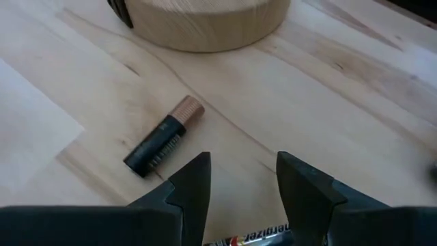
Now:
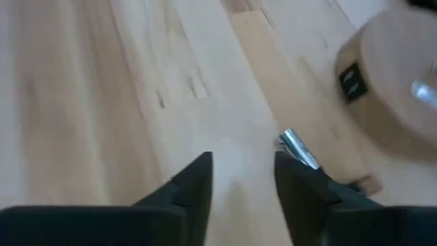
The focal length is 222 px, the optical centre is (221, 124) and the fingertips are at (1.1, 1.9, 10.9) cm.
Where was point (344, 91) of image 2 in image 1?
[119, 15]
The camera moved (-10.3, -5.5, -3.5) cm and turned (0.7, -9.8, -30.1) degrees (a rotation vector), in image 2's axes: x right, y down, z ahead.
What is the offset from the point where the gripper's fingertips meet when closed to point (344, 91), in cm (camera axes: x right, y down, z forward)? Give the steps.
In image 1: (119, 15)
Lens distortion: small
Without the rotation = (119, 15) rotated by (-0.7, 9.8, 30.1) degrees = (224, -3)
Disparity in x = 224 − 344 = -120 px
Pixels from centre = 224 − 221 = 3 px
Depth = (focal length × move right − pixels from centre × move ahead) / disparity = (222 × (-10.3) − 3 × (-3.5)) / (-120) = (-2286.6 − (-10.5)) / (-120) = -2276.1 / (-120) = 19.0 cm
Right of the camera ≈ 10.7 cm
Down from the camera ≈ -2.8 cm
From the fingertips = (right, down, depth) − fingertips = (10.7, -2.8, 19.0) − (1.1, 1.9, 10.9) = (9.6, -4.7, 8.1) cm
If I closed now, would that point be between the fingertips? no
